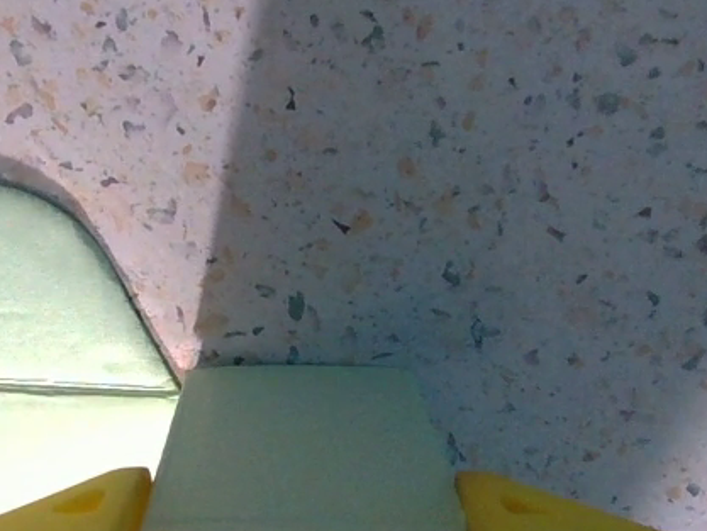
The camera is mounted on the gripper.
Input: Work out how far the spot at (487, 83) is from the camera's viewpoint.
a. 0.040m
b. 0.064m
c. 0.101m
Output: c.
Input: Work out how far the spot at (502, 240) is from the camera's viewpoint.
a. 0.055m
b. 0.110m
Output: b.
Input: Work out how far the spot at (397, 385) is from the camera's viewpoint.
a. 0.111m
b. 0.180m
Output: a.
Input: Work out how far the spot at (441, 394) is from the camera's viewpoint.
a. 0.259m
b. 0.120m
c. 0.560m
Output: b.
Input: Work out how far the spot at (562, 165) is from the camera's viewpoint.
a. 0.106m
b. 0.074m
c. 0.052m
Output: a.
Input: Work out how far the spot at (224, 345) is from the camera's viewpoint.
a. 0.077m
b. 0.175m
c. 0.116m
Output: c.
